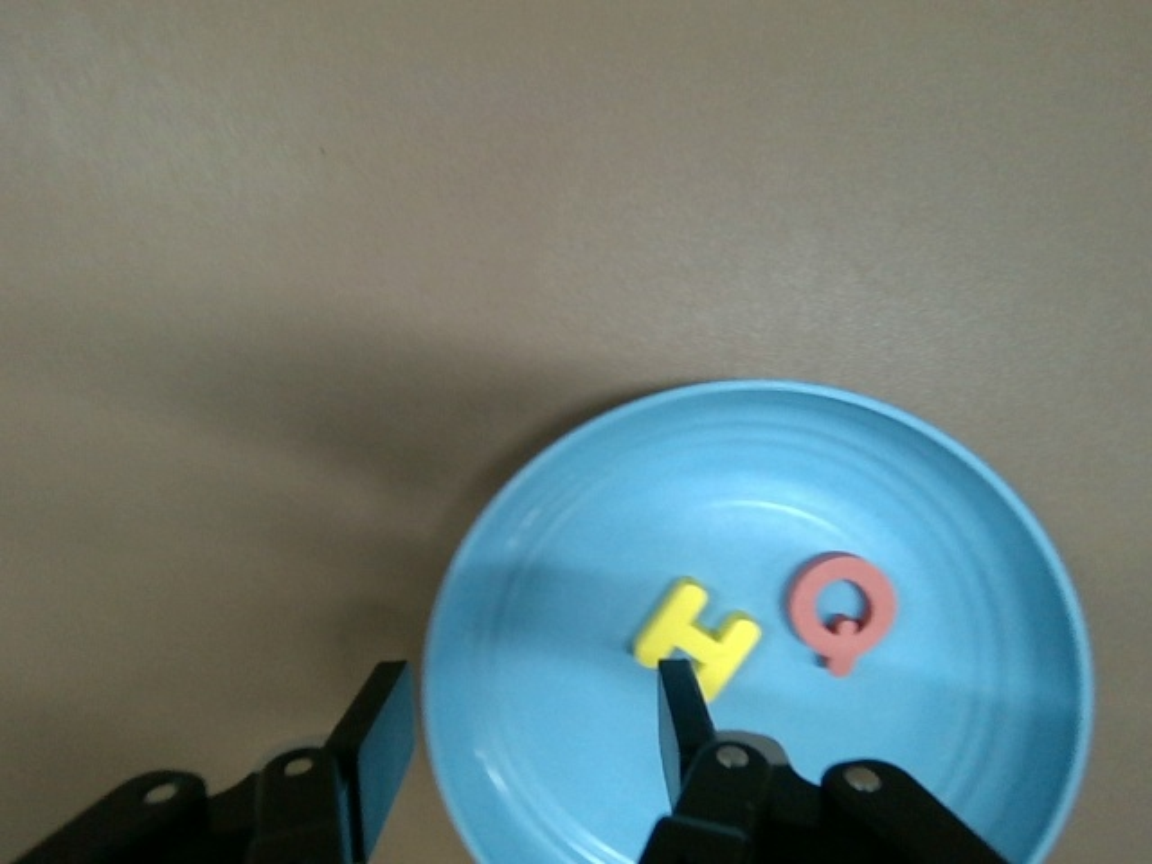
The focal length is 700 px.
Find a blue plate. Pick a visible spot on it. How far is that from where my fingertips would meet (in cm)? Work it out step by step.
Where the fingertips would meet: at (533, 688), depth ≈ 16.4 cm
Blue plate: at (722, 485), depth ≈ 21.8 cm
Ahead = object depth - fingertip depth = 21.8 - 16.4 = 5.4 cm
Right of the fingertips ≈ 5.6 cm
Down from the fingertips ≈ -4.4 cm
Total distance = sqrt(ahead^2 + right^2 + down^2) = sqrt(5.4^2 + 5.6^2 + (-4.4)^2) = 8.9 cm
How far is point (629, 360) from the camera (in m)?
0.222
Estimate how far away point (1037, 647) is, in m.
0.208
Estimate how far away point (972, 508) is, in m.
0.205
